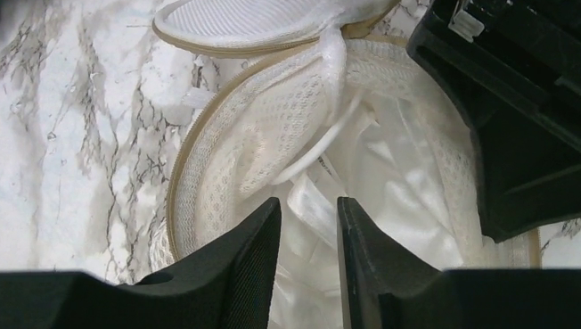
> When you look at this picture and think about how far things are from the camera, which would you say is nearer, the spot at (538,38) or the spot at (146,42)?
The spot at (538,38) is in front.
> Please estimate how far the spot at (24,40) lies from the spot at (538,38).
Roughly 387mm in a straight line.
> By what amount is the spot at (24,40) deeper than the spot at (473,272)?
Looks like 312mm.
